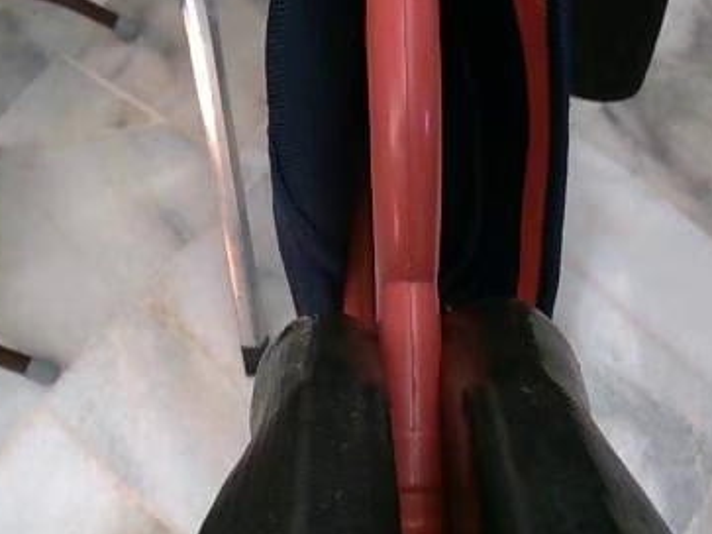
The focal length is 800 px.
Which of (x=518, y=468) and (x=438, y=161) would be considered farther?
(x=438, y=161)

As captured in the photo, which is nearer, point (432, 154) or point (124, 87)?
point (432, 154)

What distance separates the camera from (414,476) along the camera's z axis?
74 mm

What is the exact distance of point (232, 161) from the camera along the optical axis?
2.180 feet

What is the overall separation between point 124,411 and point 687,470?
0.520 meters

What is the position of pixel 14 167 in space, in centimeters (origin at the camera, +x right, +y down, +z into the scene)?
(-39.9, -11.6, 92.7)

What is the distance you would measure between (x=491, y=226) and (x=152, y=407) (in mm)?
684

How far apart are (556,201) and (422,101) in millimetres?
40

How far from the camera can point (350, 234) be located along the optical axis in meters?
0.119

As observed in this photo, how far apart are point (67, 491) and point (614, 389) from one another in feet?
1.696

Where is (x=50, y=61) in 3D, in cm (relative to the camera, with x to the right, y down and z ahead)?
(-38.6, -25.9, 100.5)

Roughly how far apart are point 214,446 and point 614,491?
706mm

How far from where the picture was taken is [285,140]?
0.115 metres

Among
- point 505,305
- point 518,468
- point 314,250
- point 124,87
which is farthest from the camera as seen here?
point 124,87

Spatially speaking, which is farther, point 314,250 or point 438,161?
point 314,250

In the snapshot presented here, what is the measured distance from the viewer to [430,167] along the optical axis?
0.089 meters

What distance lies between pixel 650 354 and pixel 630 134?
0.254 meters

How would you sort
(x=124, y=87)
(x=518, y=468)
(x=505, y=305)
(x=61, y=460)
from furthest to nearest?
1. (x=124, y=87)
2. (x=61, y=460)
3. (x=505, y=305)
4. (x=518, y=468)

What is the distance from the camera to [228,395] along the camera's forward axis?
75.4 cm

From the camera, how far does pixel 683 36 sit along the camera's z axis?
0.908m

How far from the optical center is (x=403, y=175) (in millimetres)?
88

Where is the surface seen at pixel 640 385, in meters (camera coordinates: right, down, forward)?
(0.261, 0.109, 0.720)

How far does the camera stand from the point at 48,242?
34.27 inches
